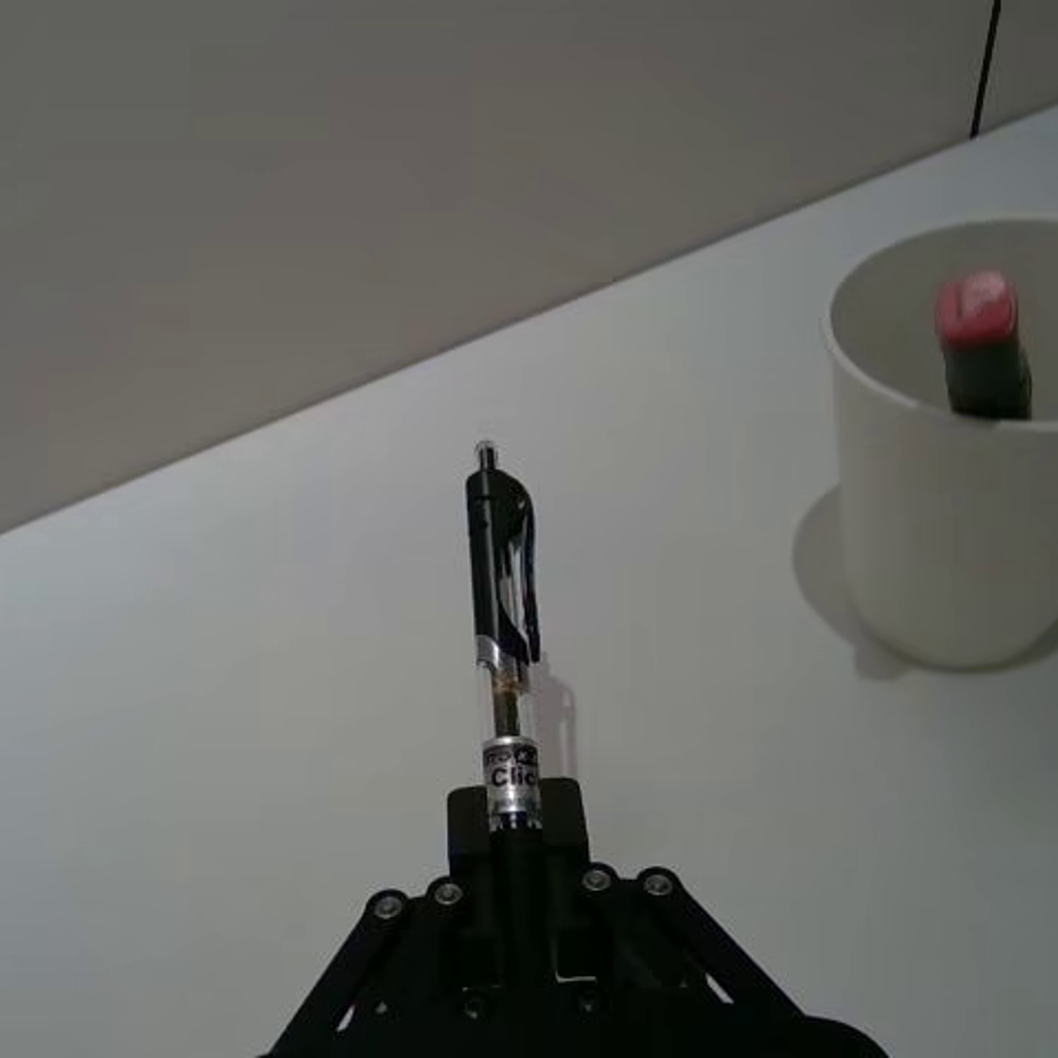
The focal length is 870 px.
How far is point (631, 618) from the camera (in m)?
0.296
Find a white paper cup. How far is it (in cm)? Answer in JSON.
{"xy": [979, 523], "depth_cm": 22.0}
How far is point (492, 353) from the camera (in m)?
0.407
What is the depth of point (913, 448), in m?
0.215
